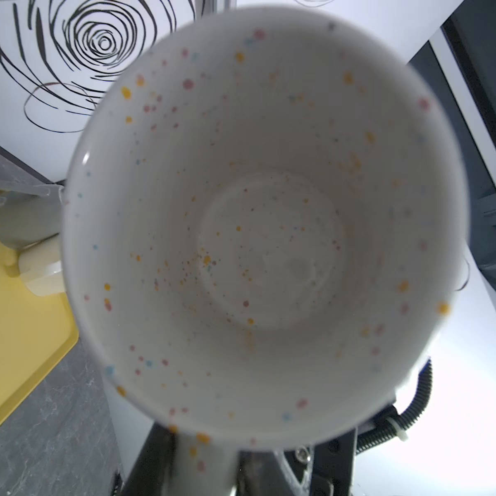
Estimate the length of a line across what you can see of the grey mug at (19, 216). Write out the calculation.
Actual size ≈ 9.7 cm
Edges: (18, 249), (22, 184)
Size in the image = sqrt((22 - 18)^2 + (249 - 184)^2) = 65 px
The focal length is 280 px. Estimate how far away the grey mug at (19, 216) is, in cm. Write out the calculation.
Distance = focal length * actual size / size in the image = 280 * 9.7 / 65 = 41.8 cm
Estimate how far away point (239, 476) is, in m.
0.069
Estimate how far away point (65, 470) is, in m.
0.406
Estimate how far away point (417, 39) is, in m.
0.638
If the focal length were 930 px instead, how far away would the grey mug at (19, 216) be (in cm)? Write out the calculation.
Distance = focal length * actual size / size in the image = 930 * 9.7 / 65 = 138.8 cm
